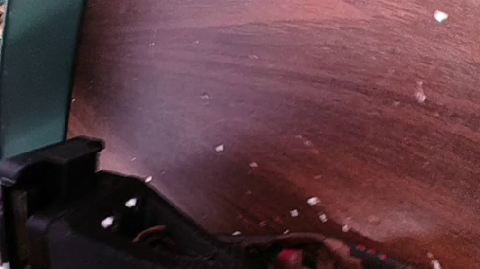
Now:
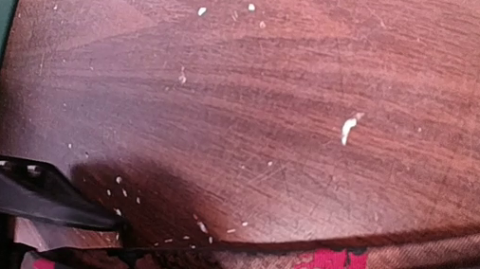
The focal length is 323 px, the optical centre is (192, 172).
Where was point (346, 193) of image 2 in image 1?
out of view
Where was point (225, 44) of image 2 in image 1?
[478, 66]
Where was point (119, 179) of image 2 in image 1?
[314, 200]
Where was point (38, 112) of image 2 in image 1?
[154, 100]
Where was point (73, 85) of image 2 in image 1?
[220, 74]
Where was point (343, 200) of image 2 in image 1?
out of view
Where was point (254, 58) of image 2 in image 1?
out of view
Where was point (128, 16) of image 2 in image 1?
out of view
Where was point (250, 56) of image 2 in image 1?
out of view
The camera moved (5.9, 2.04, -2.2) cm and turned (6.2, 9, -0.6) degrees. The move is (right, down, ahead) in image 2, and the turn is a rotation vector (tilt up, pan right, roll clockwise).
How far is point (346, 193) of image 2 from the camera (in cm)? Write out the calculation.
In image 1: out of view, so can't triangulate
Depth ≈ 7.3 cm
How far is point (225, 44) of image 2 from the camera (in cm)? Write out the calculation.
In image 1: (478, 66)
Lens distortion: too large to triangulate
Depth ≈ 9.8 cm
